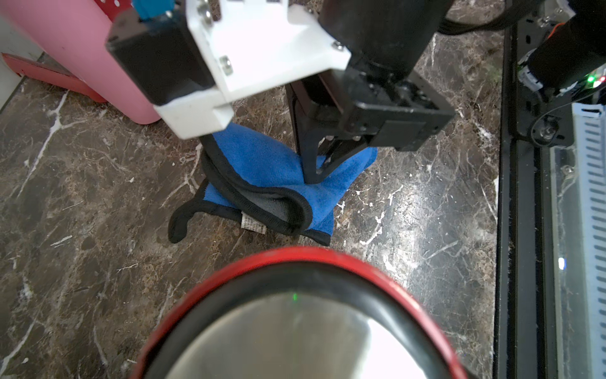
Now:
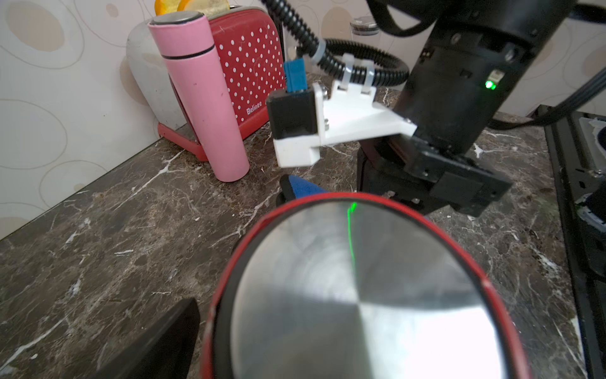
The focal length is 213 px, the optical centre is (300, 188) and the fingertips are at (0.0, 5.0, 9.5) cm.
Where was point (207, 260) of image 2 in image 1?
[163, 221]
